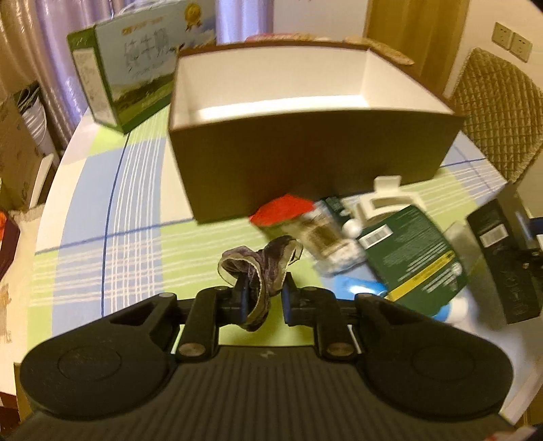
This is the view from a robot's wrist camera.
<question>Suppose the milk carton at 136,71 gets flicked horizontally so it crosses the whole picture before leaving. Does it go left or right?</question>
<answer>right</answer>
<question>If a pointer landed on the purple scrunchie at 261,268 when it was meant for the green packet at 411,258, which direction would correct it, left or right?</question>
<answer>right</answer>
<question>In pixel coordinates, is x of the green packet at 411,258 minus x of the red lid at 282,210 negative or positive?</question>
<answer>positive</answer>
